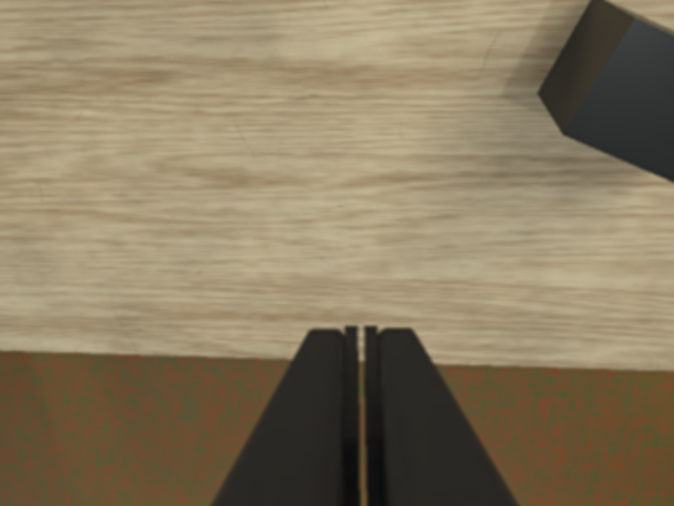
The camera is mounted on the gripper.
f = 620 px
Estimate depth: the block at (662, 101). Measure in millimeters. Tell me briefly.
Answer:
The block at (662, 101) is at a depth of 246 mm.
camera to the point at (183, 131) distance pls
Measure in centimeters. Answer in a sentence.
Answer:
In this image, the depth of the point at (183, 131) is roughly 34.0 cm.
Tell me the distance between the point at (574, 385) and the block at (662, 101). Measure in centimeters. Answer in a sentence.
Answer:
The direct distance between the point at (574, 385) and the block at (662, 101) works out to 113.1 cm.
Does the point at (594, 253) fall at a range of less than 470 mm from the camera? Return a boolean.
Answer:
true
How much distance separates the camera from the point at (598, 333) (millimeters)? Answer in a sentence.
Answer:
The camera sees the point at (598, 333) at a depth of 383 mm.
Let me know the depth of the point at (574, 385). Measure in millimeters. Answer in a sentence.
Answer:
In camera coordinates, the point at (574, 385) has a depth of 1270 mm.
